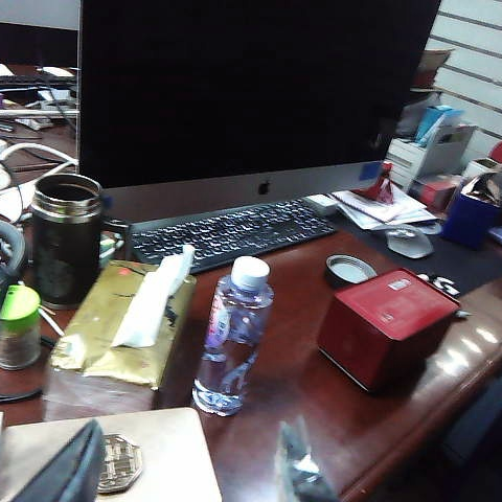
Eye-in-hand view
(1) How far must the arm move sideways so the gripper is aligned with the tissue pack near (94,377)? (in inches)
Solution: 4.7 inches left
(2) Would moving the gripper 20 inches in its pointing direction leave it still before the tissue pack near (94,377)? Reply YES or NO.
Solution: NO
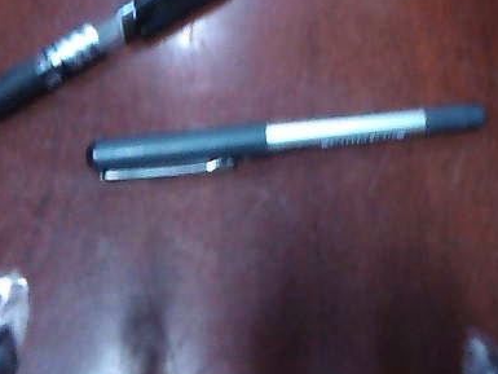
(3) How far must the arm move sideways so the gripper is aligned with the pen near (203,150)? (in inches)
Solution: 0.9 inches left
(4) Would moving the gripper 10 inches in its pointing direction leave it still before the pen near (203,150)? Reply YES or NO.
Solution: NO
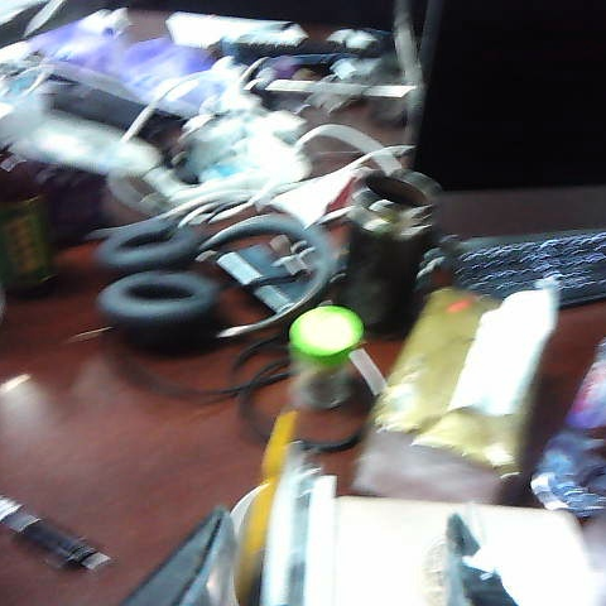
(5) How far must the arm move sideways so the gripper is aligned with the black pen? (in inches)
Solution: 10.0 inches left
(6) Would moving the gripper 3 inches in its pointing direction leave it still before the black pen? Reply YES or NO.
Solution: YES
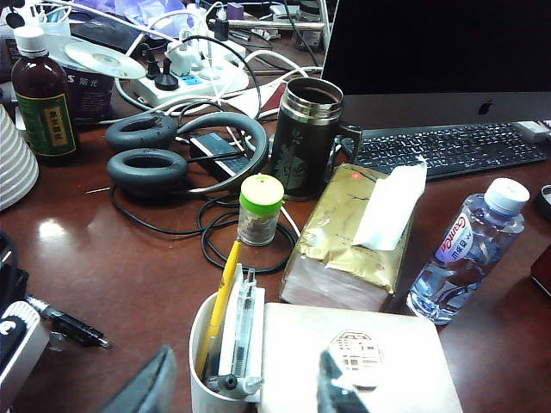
(7) How far must the arm move sideways so the gripper is aligned with the yellow pen near (226,281)? (in inches)
Solution: 1.4 inches left
(8) Would moving the gripper 10 inches in its pointing direction leave it still before the black pen near (87,335)? Reply YES or NO.
Solution: NO
